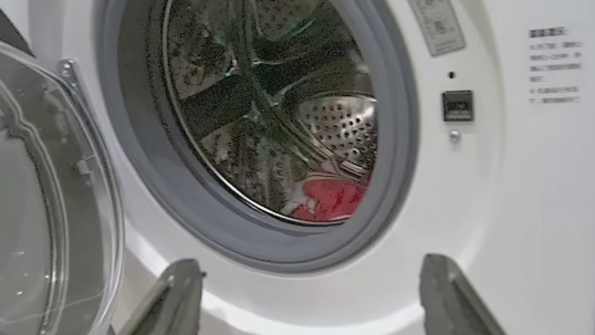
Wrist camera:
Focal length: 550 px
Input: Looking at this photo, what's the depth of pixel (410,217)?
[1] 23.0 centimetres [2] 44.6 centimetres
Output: [2] 44.6 centimetres
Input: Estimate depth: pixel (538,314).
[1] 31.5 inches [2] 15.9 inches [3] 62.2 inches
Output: [2] 15.9 inches
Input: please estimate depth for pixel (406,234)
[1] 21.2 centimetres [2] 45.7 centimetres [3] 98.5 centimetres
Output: [2] 45.7 centimetres
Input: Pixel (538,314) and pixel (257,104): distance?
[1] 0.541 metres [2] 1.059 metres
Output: [1] 0.541 metres
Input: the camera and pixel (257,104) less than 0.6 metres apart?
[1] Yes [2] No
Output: [2] No
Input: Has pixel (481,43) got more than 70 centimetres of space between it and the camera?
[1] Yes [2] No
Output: [2] No
